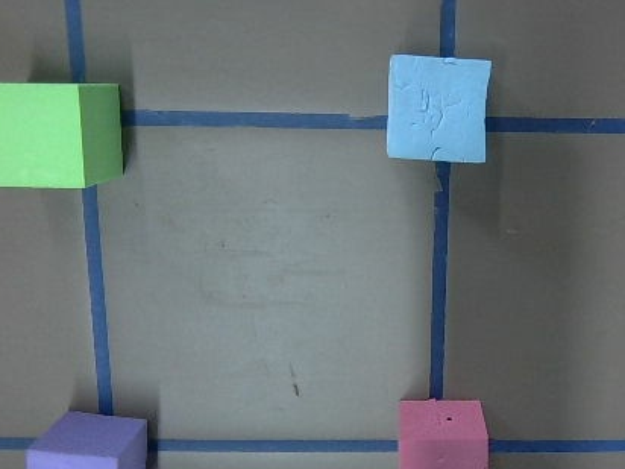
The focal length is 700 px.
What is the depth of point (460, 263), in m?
0.496
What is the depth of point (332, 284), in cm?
49.7
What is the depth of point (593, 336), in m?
0.512
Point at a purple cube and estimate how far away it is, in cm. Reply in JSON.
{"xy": [87, 463], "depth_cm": 45.6}
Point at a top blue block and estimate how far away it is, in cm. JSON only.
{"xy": [437, 93], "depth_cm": 41.2}
